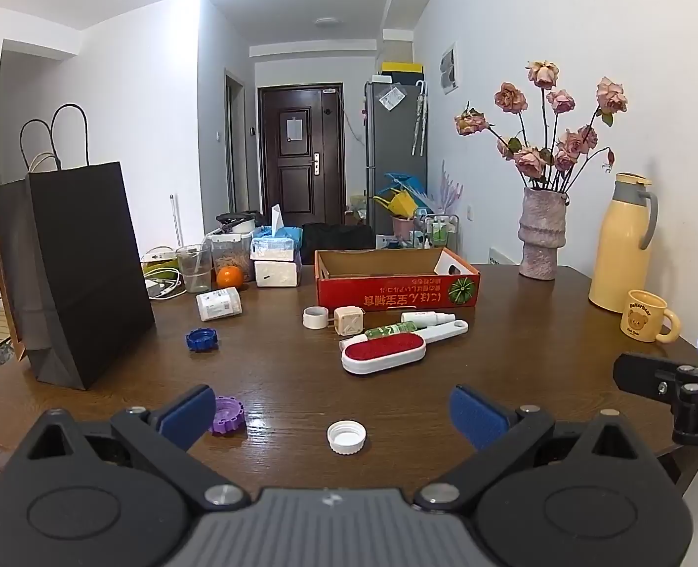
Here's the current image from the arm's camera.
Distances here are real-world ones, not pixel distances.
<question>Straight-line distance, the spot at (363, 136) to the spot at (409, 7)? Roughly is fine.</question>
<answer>2.2 meters.</answer>
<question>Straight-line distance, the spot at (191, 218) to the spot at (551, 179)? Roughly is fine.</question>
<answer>2.8 meters.</answer>
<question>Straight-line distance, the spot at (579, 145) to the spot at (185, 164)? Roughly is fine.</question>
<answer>2.9 meters.</answer>
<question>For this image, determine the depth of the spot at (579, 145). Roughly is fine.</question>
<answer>0.7 meters.</answer>
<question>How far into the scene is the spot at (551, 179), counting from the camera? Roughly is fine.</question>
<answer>0.8 meters.</answer>
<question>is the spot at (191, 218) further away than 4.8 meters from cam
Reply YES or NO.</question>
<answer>NO.</answer>
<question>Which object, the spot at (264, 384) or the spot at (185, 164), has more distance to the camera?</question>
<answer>The spot at (185, 164).</answer>
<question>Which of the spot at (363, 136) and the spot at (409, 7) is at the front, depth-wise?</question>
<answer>The spot at (409, 7).</answer>
